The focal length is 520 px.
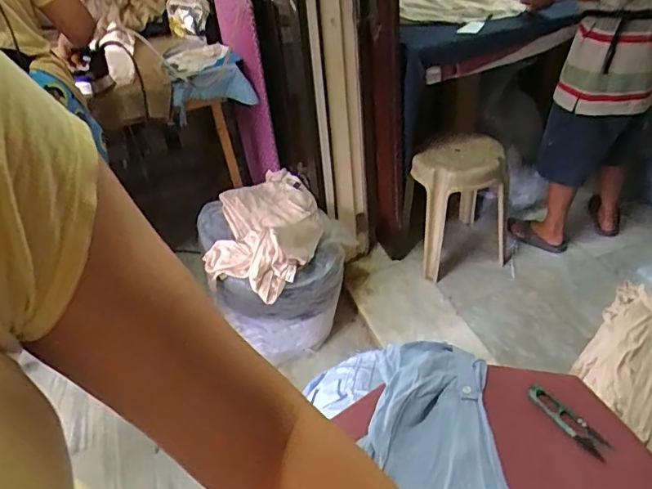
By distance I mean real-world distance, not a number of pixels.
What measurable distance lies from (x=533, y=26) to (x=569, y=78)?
0.813 ft

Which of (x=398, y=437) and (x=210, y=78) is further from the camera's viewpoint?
(x=210, y=78)

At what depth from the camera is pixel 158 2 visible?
2.048 metres

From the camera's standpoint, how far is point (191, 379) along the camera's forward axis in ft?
0.977

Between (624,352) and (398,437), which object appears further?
(624,352)

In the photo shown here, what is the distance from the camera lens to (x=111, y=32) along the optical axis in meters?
1.998

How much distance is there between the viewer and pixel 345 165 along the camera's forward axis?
177.0cm

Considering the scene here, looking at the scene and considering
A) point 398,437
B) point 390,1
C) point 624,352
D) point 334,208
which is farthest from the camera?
point 334,208

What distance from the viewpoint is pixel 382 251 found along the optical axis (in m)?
2.009

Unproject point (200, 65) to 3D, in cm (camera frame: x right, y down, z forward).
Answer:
(-41.4, -59.1, 170.7)

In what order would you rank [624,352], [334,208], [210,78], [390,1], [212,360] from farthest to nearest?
[334,208] > [210,78] > [390,1] > [624,352] > [212,360]

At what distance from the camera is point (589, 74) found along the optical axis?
1.586 metres

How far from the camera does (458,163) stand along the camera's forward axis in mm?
1743

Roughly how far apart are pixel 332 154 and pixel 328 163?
4.9 cm

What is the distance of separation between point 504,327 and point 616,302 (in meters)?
0.704

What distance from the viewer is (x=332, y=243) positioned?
1.696 m

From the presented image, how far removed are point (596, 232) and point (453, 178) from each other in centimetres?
73.0

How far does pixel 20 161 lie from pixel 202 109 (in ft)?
6.082

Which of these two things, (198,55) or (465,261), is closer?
(198,55)

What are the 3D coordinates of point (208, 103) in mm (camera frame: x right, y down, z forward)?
(-420, -505, 1854)

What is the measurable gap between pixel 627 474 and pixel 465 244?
1.580 m

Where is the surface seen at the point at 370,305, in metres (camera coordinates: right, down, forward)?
(0.154, 0.211, 1.796)

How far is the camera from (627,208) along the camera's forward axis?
6.389 ft
